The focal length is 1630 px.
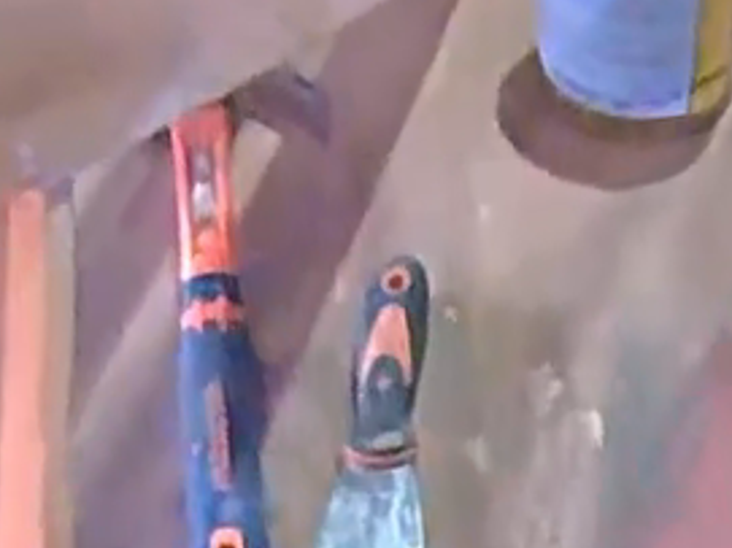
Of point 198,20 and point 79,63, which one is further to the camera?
point 198,20

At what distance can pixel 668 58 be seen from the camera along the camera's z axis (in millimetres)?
791

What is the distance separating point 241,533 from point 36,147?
12.86 inches

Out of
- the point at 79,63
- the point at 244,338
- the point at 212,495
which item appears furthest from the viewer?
the point at 244,338

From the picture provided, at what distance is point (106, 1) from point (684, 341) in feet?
1.351

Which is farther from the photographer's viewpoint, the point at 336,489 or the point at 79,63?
the point at 336,489

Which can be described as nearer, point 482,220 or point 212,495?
point 212,495

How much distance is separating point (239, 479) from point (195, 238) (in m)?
0.146

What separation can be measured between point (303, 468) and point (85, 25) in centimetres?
36.3

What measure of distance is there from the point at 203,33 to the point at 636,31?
37.4cm

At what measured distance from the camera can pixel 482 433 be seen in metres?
0.709

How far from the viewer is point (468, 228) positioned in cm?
77.6

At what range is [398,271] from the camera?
0.746 m

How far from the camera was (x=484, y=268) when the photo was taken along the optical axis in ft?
2.533

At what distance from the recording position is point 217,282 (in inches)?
28.91

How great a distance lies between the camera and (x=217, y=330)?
2.373ft

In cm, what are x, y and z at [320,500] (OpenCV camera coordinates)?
(-2.0, 9.8, 70.3)

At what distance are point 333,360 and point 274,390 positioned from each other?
33 millimetres

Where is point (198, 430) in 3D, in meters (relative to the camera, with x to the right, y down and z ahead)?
(-0.071, 0.067, 0.699)

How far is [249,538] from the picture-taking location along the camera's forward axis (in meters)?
0.660

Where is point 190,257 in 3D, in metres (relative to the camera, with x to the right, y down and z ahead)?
(-0.081, -0.007, 0.769)

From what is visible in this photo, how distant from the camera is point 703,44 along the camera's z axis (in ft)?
2.596

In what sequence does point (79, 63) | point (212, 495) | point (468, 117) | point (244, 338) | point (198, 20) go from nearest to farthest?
point (79, 63)
point (198, 20)
point (212, 495)
point (244, 338)
point (468, 117)
